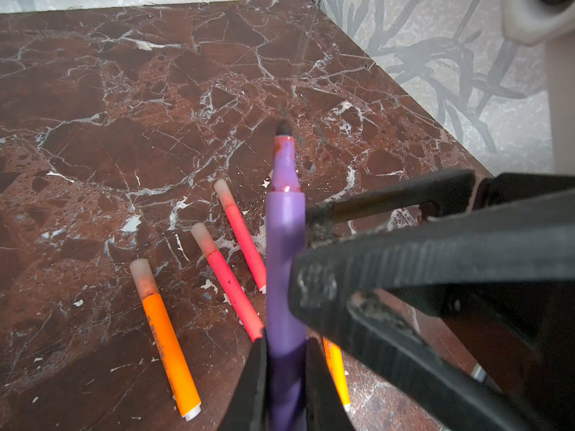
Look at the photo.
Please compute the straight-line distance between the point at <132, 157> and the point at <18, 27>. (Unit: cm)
My estimate is 26.0 centimetres.
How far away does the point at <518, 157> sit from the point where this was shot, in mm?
Somewhere near 483 millimetres.
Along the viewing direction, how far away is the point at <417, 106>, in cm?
It's about 50.3 centimetres away.
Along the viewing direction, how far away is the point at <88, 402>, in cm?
The depth is 18.6 centimetres.
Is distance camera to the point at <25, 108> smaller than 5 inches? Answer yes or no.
no
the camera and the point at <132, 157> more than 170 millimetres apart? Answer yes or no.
yes
